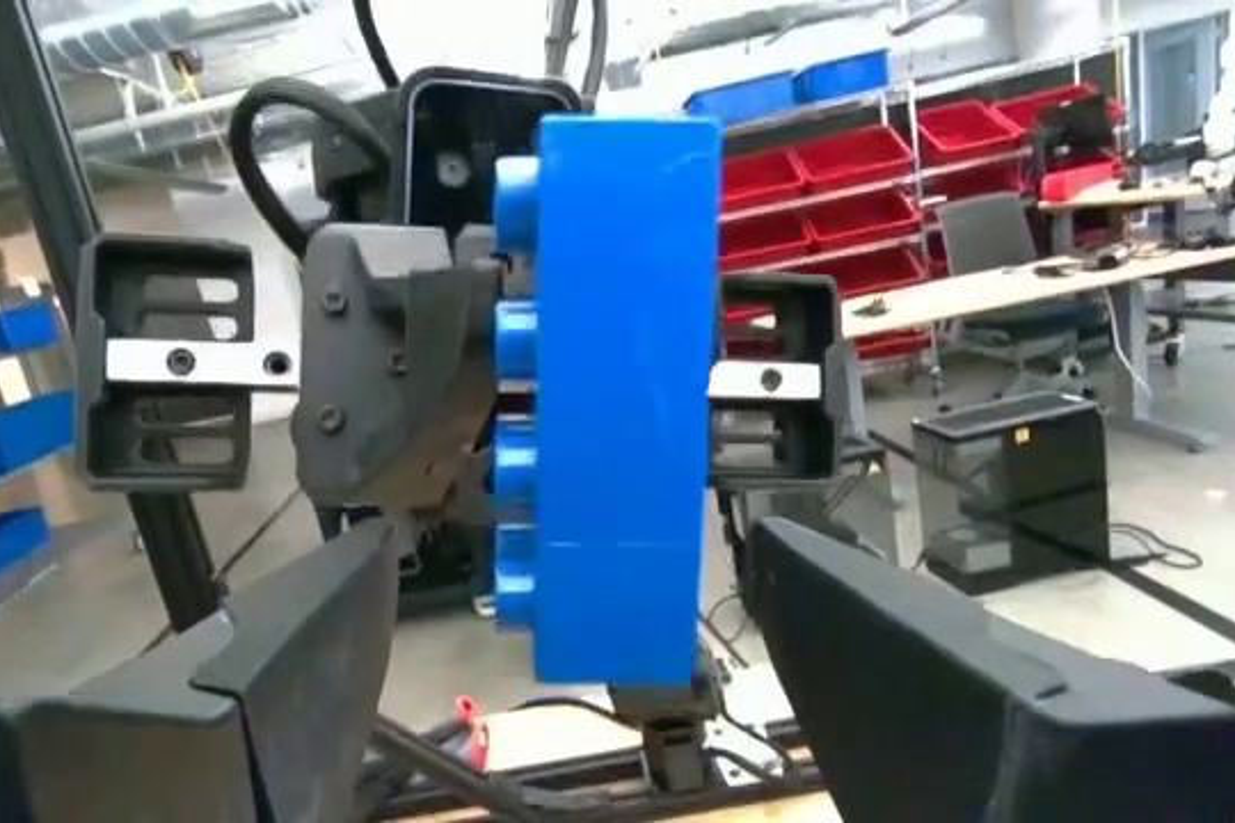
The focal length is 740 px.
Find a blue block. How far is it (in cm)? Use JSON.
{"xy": [623, 193], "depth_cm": 7.7}
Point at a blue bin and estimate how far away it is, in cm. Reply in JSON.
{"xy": [840, 78], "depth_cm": 392.5}
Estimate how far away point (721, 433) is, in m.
0.20
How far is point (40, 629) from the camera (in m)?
3.58
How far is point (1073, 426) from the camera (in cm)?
220.7
